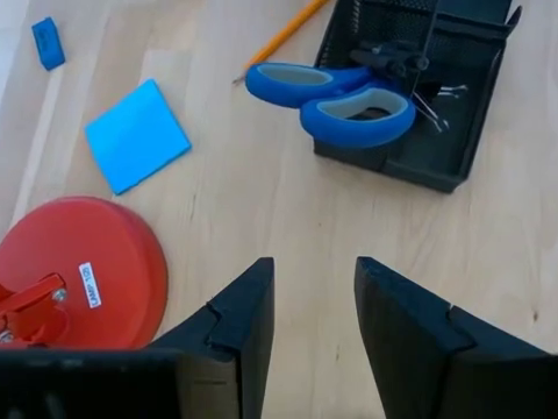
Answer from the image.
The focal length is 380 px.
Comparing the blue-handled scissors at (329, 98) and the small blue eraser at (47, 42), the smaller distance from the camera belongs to the blue-handled scissors.
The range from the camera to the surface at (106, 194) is 13 in.
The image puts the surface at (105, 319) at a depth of 11 in.
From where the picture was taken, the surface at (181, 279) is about 12 in away.
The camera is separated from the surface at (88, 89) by 14 in.
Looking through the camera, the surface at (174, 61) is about 13 in away.
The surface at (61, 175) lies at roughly 13 in from the camera.
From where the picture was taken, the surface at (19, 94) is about 14 in away.
